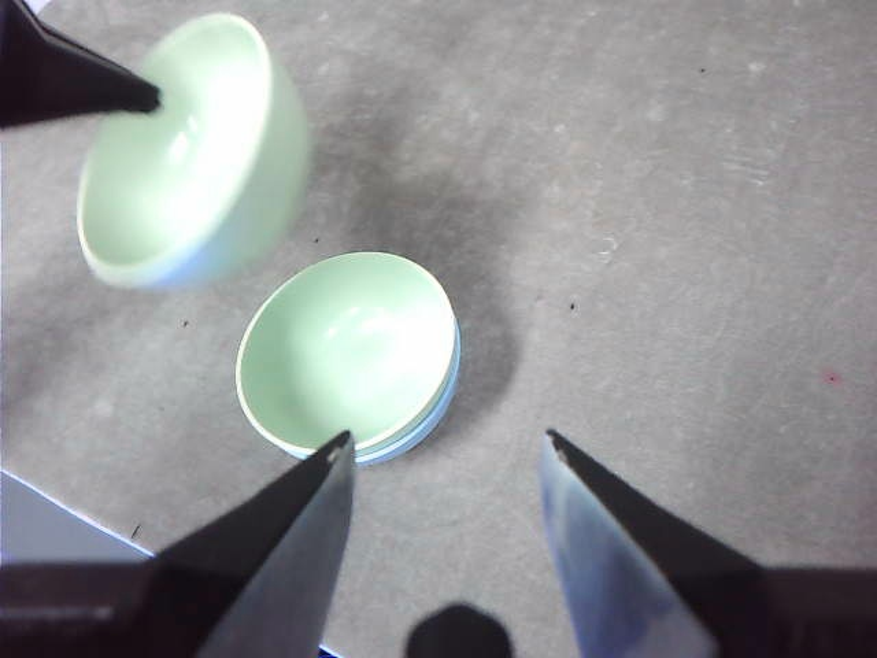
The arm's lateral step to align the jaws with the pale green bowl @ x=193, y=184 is 145 mm left.
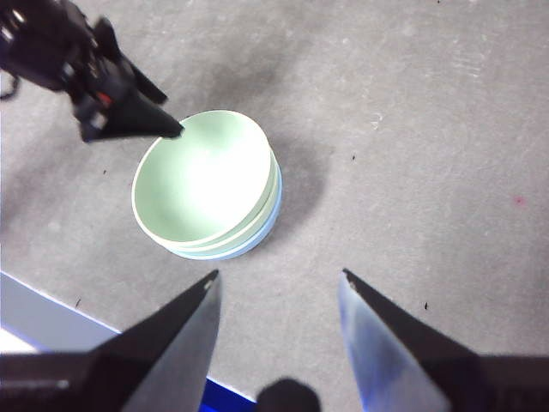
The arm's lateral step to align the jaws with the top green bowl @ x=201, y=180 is 82 mm left.
